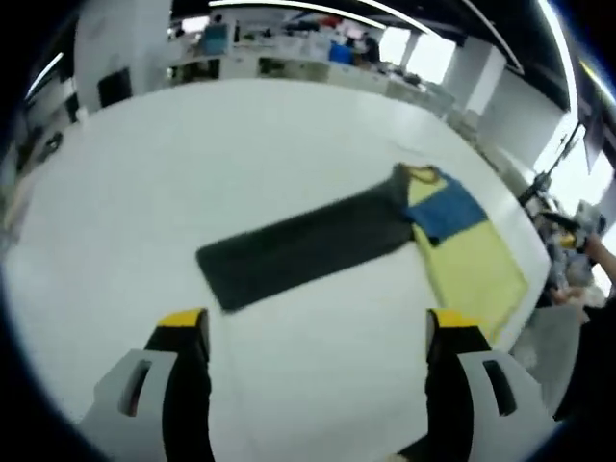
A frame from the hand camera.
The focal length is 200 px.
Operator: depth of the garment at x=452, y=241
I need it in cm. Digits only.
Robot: 33
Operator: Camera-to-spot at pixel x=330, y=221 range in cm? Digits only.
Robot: 29
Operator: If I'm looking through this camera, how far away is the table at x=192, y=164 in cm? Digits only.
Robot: 31
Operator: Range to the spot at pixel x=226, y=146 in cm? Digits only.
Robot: 36
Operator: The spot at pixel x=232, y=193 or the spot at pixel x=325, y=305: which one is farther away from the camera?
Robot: spot at pixel x=232, y=193
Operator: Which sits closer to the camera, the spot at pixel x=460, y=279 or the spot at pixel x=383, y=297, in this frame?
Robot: spot at pixel x=383, y=297
